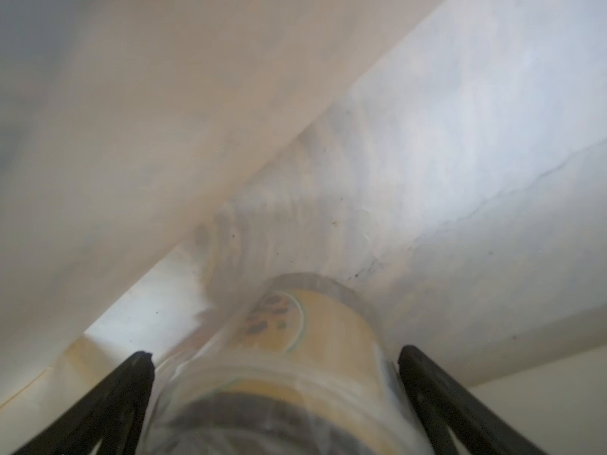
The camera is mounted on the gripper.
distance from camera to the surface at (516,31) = 7.5cm
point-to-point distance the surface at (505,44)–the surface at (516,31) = 0.3cm
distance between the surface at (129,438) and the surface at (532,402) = 14.6cm
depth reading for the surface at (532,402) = 10.8cm
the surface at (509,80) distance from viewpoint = 8.0cm
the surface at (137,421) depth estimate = 8.3cm
